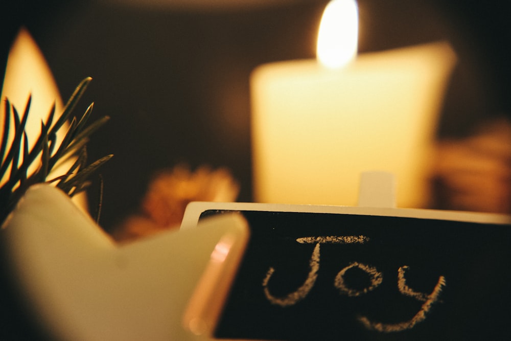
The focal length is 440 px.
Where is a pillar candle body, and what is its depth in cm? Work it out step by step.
Location: (346, 125)
Endpoints: (254, 157), (444, 90)
Apparent size = √((444 − 254)² + (157 − 90)²) = 201 px
Physical size ≈ 6.8 cm
Distance from the camera = focal length × physical size ÷ apparent size = 440 × 6.8 ÷ 201 = 14.9 cm
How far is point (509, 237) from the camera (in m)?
0.094
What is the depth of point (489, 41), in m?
0.175
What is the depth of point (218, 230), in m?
0.074
